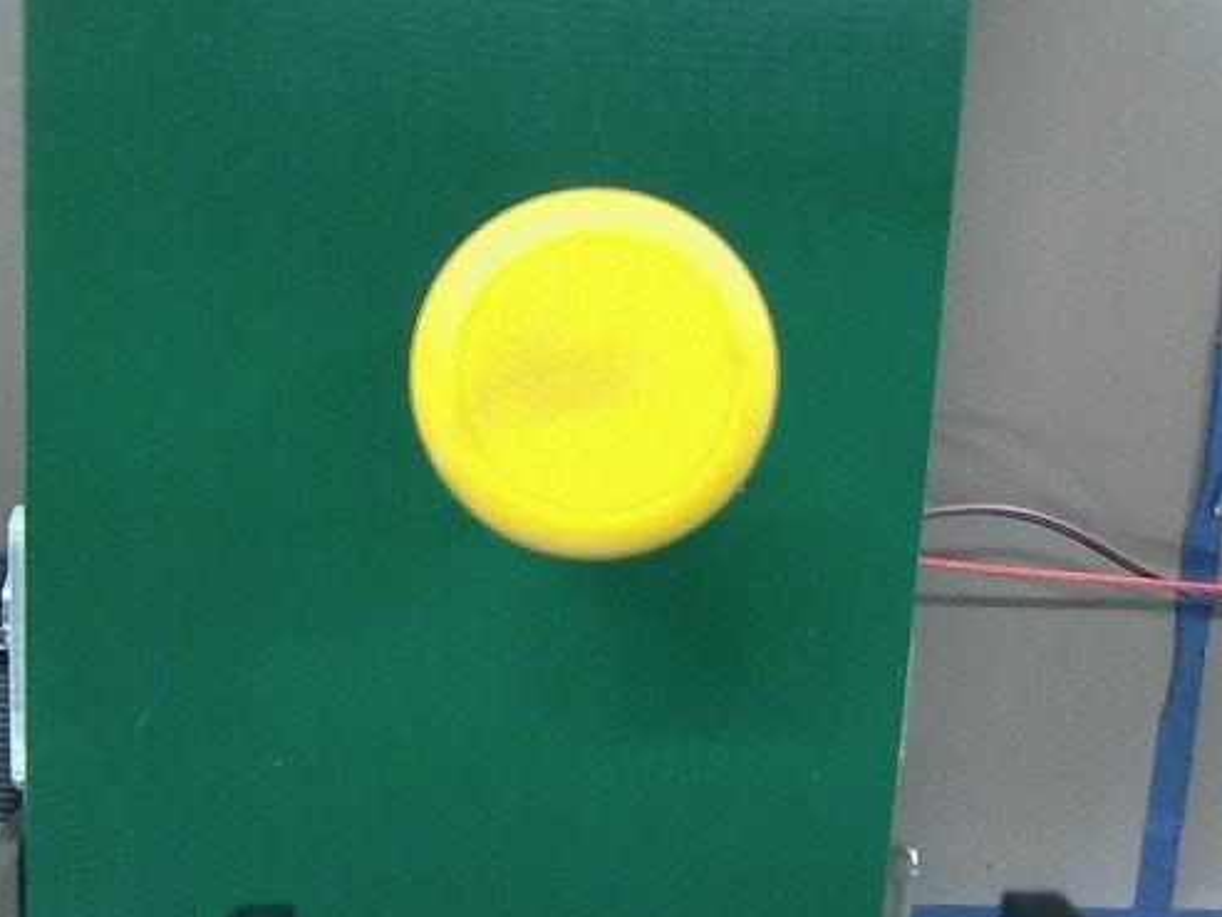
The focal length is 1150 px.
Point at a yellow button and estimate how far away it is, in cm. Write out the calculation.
Location: (596, 372)
Endpoints: (410, 375), (779, 375)
Size in the image = 779 - 410 = 369 px
Physical size ≈ 4.9 cm
Distance = focal length × physical size / size in the image = 1150 × 4.9 / 369 = 15.3 cm
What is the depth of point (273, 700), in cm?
19.3
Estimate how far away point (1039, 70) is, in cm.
25.9
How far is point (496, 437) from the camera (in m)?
0.150
